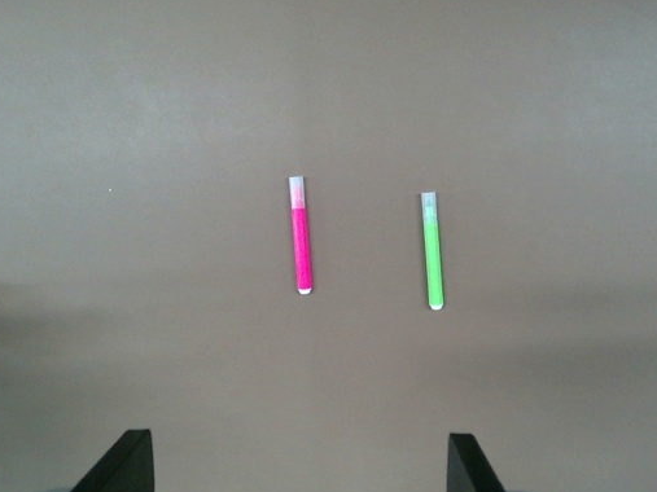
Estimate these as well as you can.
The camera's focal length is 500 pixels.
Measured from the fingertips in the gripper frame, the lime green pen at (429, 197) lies 11.5 cm to the right, 8.7 cm up and 40.5 cm forward.
